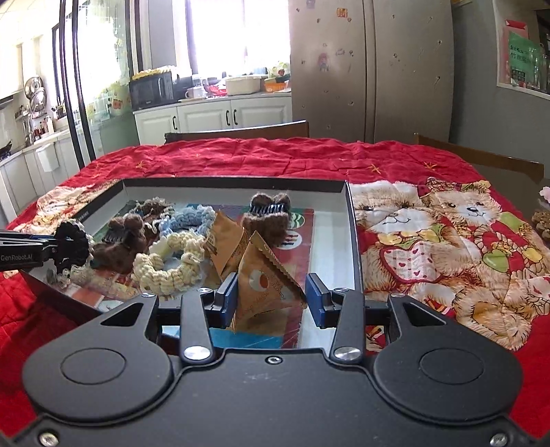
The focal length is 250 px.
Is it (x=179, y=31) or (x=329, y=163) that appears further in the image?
(x=179, y=31)

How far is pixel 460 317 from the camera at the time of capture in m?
0.149

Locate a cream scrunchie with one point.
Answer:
(172, 261)

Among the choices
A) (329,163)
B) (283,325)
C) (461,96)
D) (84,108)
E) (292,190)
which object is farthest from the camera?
(84,108)

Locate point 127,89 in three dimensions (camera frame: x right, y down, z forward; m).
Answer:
(-1.299, -1.129, 1.818)

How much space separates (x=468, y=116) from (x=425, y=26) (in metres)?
0.529

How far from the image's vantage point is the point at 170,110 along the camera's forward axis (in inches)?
68.86

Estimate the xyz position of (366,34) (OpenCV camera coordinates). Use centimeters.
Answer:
(46.8, -91.6, 98.7)

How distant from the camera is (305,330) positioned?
15.8 cm

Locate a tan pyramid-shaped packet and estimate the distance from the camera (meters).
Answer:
(266, 275), 0.133 meters

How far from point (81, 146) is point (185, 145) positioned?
1.569 m

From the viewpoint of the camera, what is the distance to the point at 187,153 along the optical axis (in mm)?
518

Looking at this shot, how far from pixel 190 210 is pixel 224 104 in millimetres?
1625

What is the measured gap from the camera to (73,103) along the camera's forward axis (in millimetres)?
1286

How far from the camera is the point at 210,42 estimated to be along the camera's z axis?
1.846 m

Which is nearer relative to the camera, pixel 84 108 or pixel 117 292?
pixel 117 292

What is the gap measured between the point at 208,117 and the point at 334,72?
0.987 metres

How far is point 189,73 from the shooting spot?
6.159 ft

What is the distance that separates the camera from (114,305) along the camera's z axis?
176 mm
